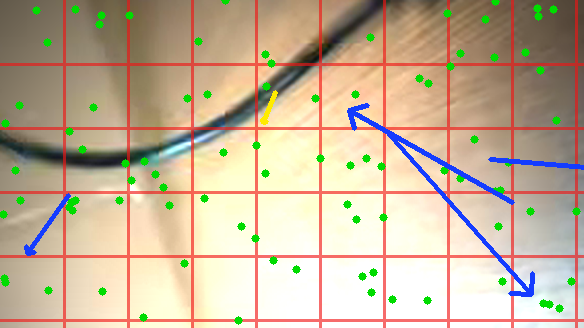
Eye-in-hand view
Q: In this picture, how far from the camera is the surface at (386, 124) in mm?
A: Seen from the camera, the surface at (386, 124) lies at a depth of 280mm.
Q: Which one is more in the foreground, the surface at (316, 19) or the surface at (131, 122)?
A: From the camera's viewpoint, the closer of the surface at (316, 19) and the surface at (131, 122) is the surface at (316, 19).
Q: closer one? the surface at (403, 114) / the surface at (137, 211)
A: From the camera's viewpoint, the closer of the surface at (403, 114) and the surface at (137, 211) is the surface at (403, 114).
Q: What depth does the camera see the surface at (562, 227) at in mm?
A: From the look of it, the surface at (562, 227) is 194mm from the camera.
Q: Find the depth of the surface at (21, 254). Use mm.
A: The estimated depth of the surface at (21, 254) from the camera is 940mm.
